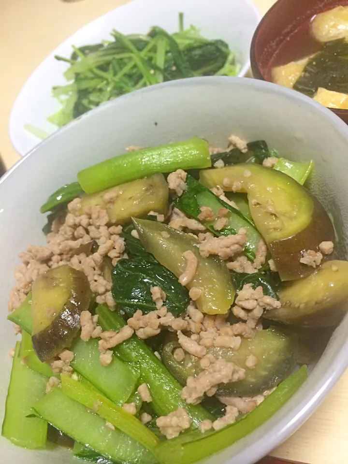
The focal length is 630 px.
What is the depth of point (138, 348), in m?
0.225
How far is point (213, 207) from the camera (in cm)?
23.8
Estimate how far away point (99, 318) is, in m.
0.232
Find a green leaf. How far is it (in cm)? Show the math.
Location: (215, 203)
Endpoints: (184, 191), (257, 243)
Apparent span = √((257 − 184)² + (243 − 191)²) = 90 px
True span ≈ 3.4 cm
Depth = focal length × true span ÷ apparent span = 630 × 3.4 ÷ 90 = 23.8 cm
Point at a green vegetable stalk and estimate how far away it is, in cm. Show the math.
Location: (145, 164)
Endpoints: (78, 180), (208, 148)
Apparent span = √((208 − 78)² + (180 − 148)²) = 134 px
True span ≈ 5.4 cm
Depth = focal length × true span ÷ apparent span = 630 × 5.4 ÷ 134 = 25.4 cm
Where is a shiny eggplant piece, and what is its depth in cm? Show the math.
Location: (278, 213)
Endpoints: (232, 166), (314, 251)
Apparent span = √((314 − 232)² + (251 − 166)²) = 118 px
True span ≈ 4.3 cm
Depth = focal length × true span ÷ apparent span = 630 × 4.3 ÷ 118 = 23.0 cm
